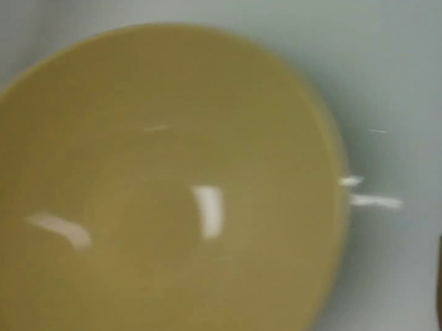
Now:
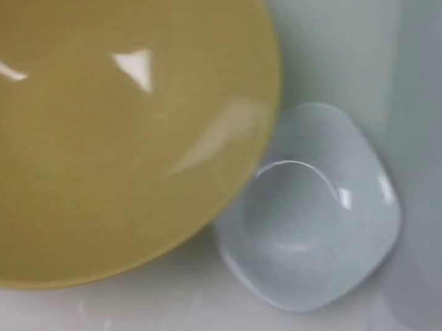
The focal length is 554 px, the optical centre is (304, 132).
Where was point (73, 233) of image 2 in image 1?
out of view
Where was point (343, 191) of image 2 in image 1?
out of view
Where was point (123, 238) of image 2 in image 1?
out of view
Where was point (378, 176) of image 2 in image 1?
out of view
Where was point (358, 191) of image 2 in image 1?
out of view
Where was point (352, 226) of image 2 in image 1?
out of view
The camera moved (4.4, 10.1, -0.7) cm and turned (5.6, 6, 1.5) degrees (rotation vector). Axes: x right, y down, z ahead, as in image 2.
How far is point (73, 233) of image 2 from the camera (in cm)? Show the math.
Same point in image 1: out of view, so can't triangulate
Depth ~ 29.9 cm
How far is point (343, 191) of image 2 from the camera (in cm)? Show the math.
Same point in image 1: out of view, so can't triangulate
Depth ~ 40.7 cm
